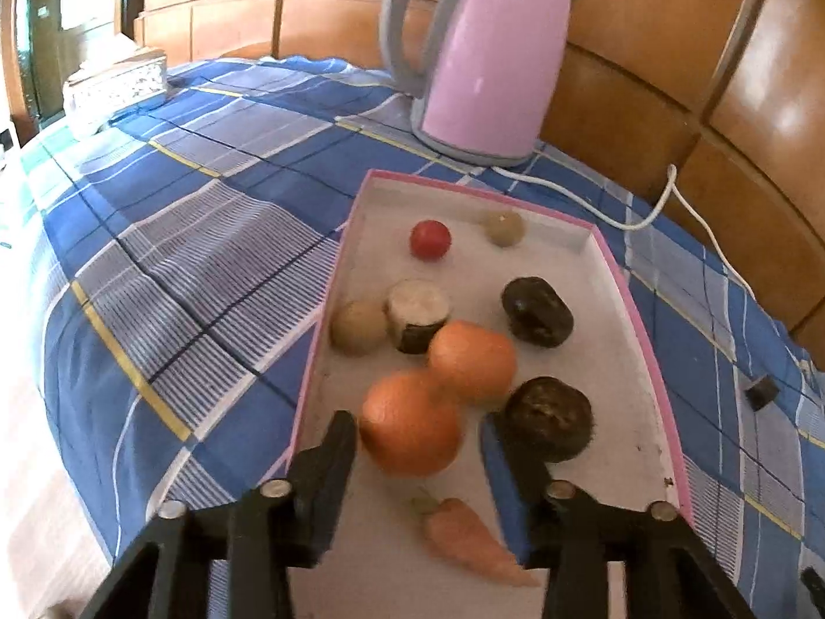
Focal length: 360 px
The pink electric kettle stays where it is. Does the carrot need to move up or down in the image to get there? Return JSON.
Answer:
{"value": "up"}
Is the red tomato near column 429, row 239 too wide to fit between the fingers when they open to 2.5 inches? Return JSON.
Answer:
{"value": false}
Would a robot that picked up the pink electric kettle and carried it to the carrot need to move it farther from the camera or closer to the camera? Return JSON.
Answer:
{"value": "closer"}
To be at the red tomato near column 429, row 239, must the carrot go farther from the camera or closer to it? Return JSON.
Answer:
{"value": "farther"}
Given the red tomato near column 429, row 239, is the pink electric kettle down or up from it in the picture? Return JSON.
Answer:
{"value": "up"}
